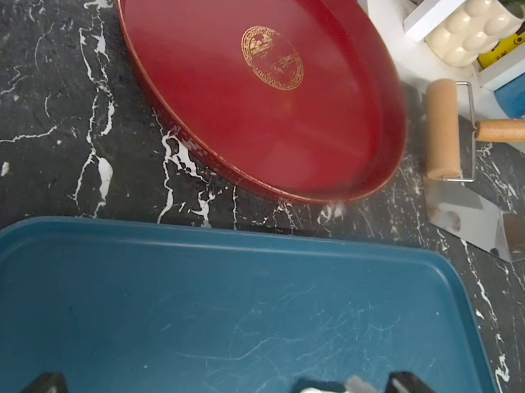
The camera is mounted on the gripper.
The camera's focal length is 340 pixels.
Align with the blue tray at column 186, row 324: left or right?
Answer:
left
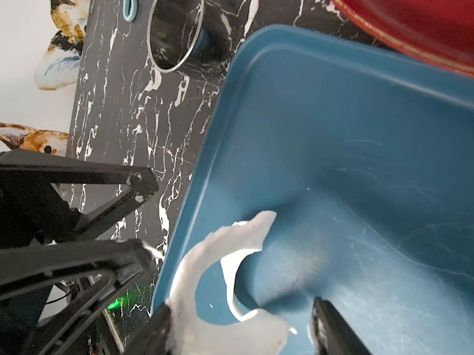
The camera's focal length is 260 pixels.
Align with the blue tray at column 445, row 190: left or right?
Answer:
right
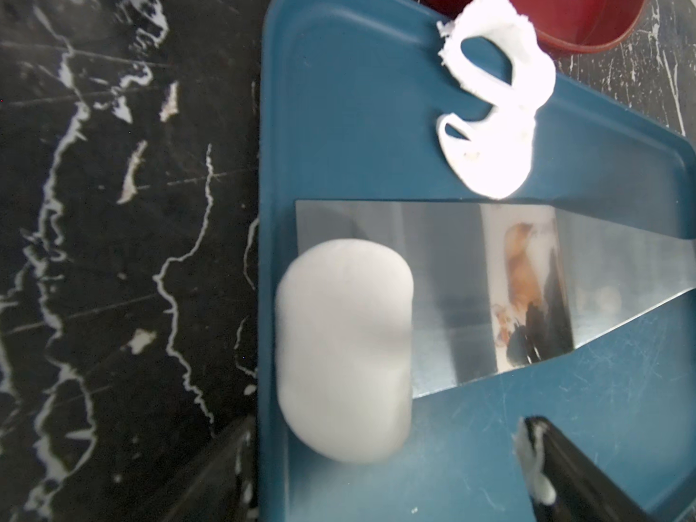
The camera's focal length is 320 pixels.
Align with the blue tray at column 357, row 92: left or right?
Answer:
left
